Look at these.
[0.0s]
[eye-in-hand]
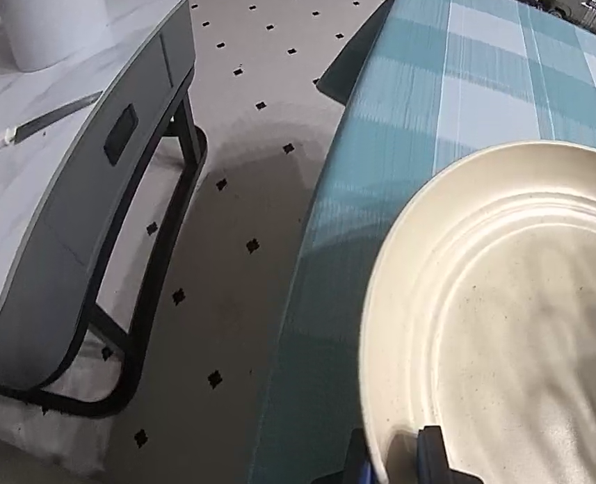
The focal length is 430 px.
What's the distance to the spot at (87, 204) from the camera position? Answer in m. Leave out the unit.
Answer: 0.443
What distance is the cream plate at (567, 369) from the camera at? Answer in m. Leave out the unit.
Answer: 0.135
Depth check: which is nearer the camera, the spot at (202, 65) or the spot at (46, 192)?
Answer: spot at (46, 192)
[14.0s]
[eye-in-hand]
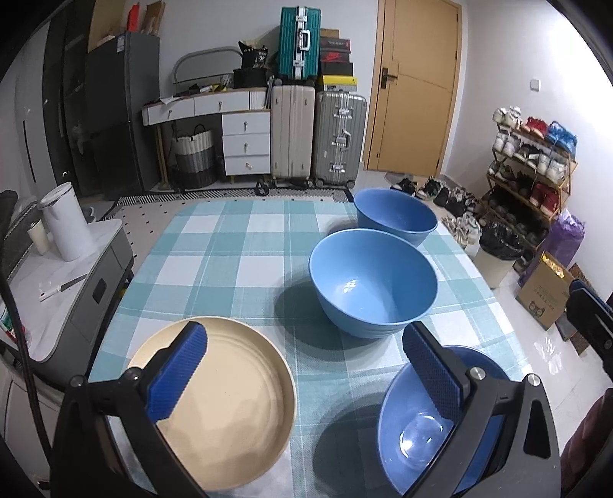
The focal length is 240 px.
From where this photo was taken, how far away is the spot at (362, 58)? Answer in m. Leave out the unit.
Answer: 1.464
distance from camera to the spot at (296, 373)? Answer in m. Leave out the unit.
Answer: 0.256
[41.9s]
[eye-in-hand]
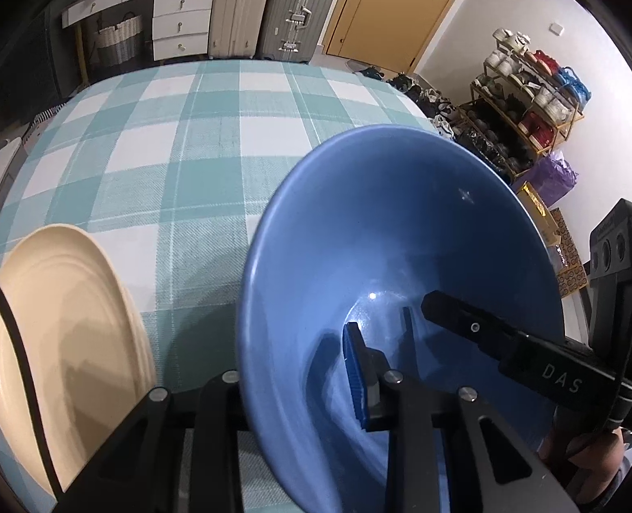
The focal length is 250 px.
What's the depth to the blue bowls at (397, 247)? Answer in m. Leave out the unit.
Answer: 0.148
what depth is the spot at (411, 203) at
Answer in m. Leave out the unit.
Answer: 0.134
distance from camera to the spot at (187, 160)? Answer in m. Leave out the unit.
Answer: 0.208
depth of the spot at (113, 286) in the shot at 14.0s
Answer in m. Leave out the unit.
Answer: 0.584
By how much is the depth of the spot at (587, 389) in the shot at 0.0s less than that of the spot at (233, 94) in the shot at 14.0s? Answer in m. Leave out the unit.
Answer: 1.135
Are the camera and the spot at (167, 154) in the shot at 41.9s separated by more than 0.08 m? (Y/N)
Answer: Y
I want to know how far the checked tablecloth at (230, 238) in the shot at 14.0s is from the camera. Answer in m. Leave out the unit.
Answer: 0.456
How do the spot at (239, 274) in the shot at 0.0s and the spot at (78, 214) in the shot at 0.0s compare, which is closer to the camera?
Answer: spot at (78, 214) in the shot at 0.0s
